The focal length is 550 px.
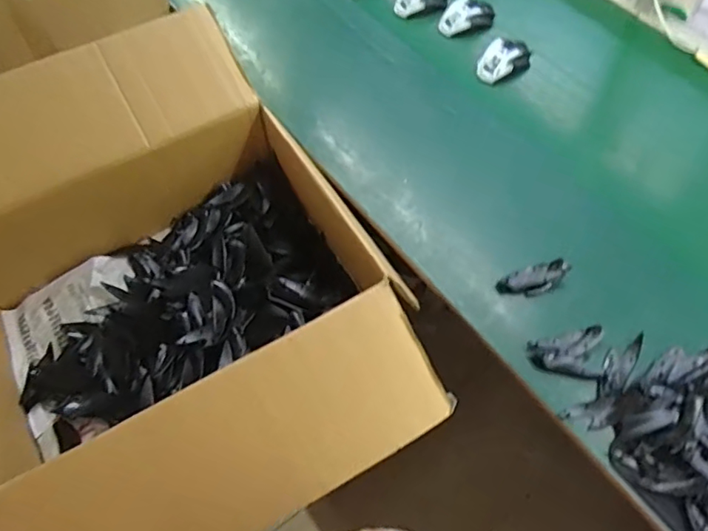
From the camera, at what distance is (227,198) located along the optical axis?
34.61 inches

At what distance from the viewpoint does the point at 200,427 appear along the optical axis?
621 mm

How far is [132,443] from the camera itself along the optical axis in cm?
59.4

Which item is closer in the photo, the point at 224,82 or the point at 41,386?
the point at 41,386

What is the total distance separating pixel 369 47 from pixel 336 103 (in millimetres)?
162

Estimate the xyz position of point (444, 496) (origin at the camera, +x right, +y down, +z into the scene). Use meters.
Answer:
(0.221, 0.562, 1.338)

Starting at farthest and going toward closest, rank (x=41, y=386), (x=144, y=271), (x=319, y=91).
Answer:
(x=319, y=91) → (x=144, y=271) → (x=41, y=386)

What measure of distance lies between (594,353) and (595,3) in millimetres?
817

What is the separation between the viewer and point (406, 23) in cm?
108.9

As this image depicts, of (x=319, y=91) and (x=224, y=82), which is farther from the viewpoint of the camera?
(x=319, y=91)

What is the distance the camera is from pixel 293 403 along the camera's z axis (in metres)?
0.646

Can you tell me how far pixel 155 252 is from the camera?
2.833 ft

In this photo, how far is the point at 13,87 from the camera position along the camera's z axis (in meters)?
0.723

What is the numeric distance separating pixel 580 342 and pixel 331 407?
34.2 cm

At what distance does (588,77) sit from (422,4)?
43.9 cm

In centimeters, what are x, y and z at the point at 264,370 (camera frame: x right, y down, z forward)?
(-10.3, 12.2, 63.4)

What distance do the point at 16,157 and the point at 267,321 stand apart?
422mm

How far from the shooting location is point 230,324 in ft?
2.477

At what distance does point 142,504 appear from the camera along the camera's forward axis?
606 millimetres

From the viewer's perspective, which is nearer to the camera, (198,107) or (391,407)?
(391,407)

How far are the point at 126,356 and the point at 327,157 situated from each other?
17.21 inches

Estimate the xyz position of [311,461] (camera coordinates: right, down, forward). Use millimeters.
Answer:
(-51, 231, 649)

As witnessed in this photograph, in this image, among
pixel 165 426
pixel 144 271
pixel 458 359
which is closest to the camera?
pixel 165 426
